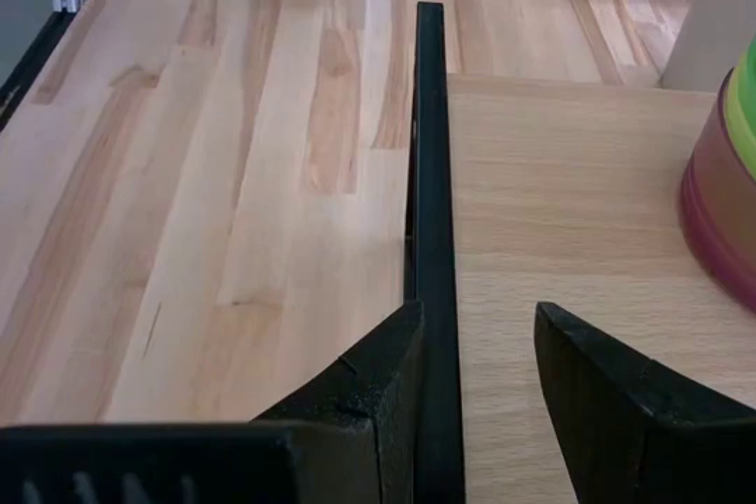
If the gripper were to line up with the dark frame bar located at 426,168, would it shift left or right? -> The answer is left.
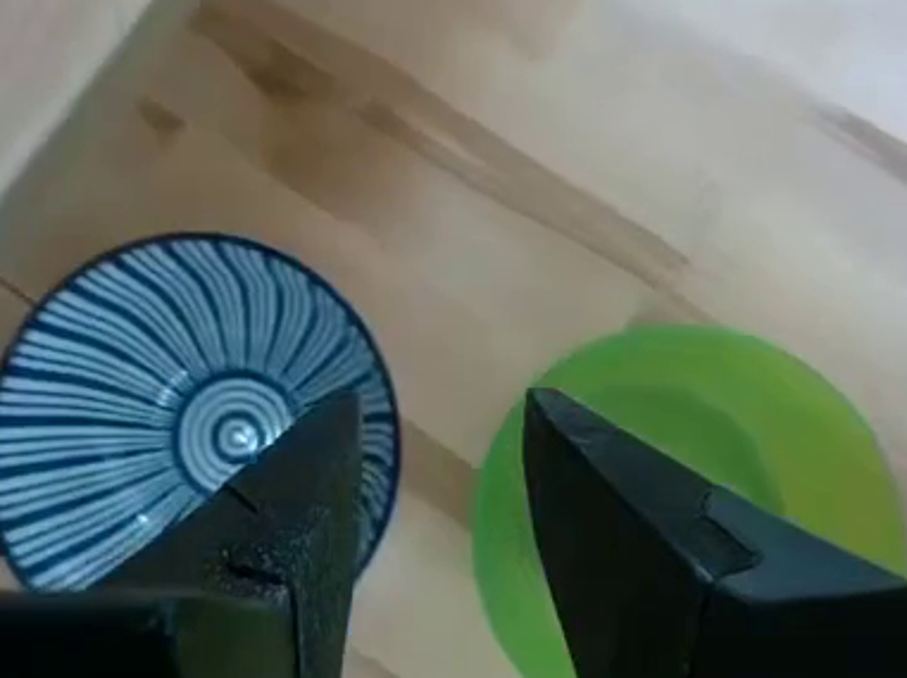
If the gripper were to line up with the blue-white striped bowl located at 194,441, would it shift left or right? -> The answer is left.
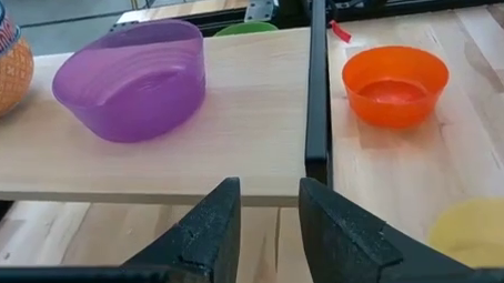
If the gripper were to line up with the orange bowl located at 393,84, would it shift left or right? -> The answer is right.
